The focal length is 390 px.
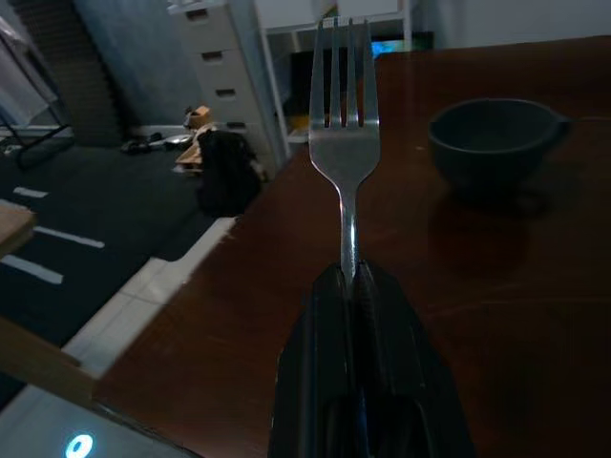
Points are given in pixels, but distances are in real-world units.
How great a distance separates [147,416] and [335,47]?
238mm

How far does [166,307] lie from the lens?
31.1cm

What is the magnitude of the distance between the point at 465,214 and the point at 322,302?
290mm

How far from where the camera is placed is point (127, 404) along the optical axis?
0.252 metres

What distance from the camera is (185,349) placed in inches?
10.89

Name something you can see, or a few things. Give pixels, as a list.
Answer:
- dark bowl (492, 143)

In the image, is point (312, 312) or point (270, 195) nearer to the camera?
point (312, 312)

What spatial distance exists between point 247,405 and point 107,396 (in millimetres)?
98

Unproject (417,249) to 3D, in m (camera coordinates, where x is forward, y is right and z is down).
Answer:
(0.318, 0.090, 0.023)

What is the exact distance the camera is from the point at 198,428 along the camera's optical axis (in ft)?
0.765

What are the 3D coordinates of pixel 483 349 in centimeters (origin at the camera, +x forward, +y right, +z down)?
(24.1, 10.9, 8.0)

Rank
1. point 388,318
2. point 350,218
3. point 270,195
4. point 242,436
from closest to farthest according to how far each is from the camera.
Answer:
1. point 388,318
2. point 350,218
3. point 242,436
4. point 270,195

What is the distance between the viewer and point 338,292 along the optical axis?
0.292ft

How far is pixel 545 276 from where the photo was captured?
27.5 cm

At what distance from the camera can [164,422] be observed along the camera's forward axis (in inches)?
9.43

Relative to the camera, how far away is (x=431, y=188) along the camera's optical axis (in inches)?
14.80

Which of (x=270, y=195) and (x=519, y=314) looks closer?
(x=519, y=314)

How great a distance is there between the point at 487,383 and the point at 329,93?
0.619ft
